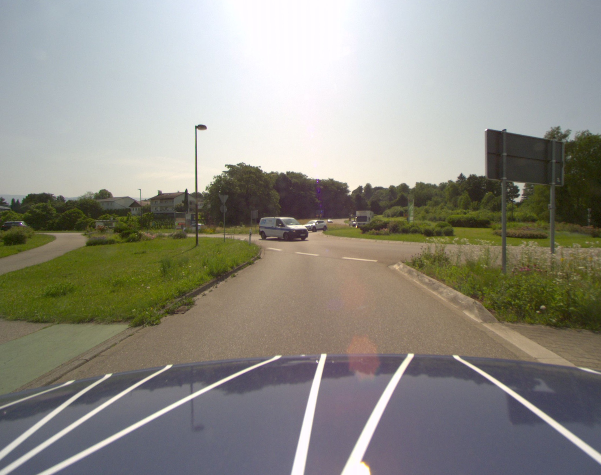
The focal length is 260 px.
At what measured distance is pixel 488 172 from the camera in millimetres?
5176

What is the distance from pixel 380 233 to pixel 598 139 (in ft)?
159

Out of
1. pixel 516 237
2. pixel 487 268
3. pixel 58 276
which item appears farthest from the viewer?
pixel 516 237

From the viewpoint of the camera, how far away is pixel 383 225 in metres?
23.6

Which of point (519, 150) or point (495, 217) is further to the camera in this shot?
point (495, 217)

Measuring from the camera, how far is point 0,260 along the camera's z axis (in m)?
14.9

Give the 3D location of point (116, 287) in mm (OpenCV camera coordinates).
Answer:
(-4495, 1232, 6945)

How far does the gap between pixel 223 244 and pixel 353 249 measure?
9455mm

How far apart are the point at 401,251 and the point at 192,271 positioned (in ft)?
31.4

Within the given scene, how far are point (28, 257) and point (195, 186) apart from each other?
9398 millimetres

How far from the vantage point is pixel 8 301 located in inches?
280

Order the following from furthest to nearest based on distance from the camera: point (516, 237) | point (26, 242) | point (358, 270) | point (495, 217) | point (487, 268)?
point (495, 217)
point (26, 242)
point (516, 237)
point (358, 270)
point (487, 268)

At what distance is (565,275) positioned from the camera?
20.7 feet

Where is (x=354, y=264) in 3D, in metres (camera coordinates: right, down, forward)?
(2.14, 1.01, 9.74)

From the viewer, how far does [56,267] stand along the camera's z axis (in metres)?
12.7

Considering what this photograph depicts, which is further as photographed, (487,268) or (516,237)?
(516,237)

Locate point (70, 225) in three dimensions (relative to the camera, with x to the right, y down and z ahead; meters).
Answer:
(-55.40, -3.06, 68.55)

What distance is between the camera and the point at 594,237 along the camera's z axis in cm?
1686

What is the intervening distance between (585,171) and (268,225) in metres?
53.8

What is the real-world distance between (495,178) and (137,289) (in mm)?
8639

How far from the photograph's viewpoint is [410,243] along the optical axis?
16.2m

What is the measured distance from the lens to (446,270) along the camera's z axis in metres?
7.01
